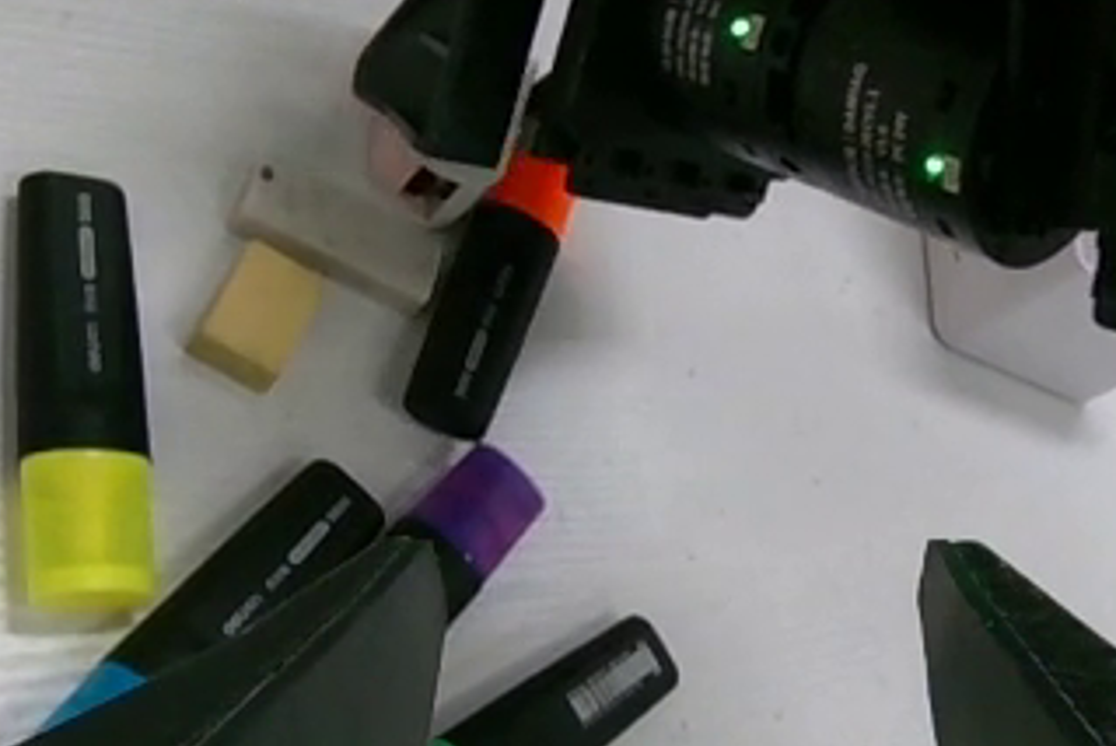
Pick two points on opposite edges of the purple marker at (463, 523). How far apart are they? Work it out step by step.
Real span ≈ 2.6 cm
Opposite edges: (430, 490), (502, 562)
Apparent span = √((502 - 430)² + (562 - 490)²) = 102 px
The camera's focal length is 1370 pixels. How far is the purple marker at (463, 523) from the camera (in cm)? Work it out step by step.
Depth = focal length · real span / apparent span = 1370 · 2.6 / 102 = 34.9 cm
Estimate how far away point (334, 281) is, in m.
0.37
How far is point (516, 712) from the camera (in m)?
0.34
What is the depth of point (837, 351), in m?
0.49
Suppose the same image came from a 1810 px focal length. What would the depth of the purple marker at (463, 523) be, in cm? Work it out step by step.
Depth = focal length · real span / apparent span = 1810 · 2.6 / 102 = 46.1 cm
